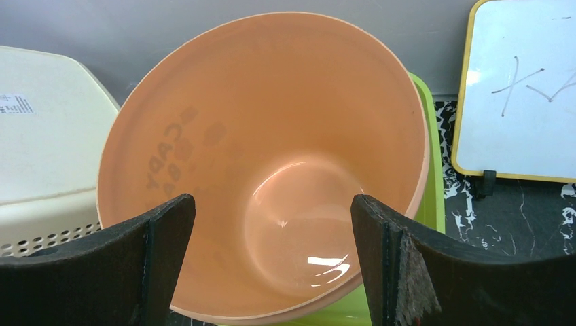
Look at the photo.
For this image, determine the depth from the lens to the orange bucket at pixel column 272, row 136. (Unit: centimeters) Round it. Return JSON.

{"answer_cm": 39}

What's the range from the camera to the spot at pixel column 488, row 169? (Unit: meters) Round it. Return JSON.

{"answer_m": 0.36}

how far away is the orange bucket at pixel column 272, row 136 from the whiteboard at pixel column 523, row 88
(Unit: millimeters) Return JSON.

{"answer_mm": 306}

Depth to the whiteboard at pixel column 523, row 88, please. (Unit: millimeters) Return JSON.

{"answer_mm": 342}

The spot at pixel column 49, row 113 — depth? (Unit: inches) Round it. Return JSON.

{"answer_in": 15}

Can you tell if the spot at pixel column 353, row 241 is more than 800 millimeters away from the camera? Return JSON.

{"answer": false}

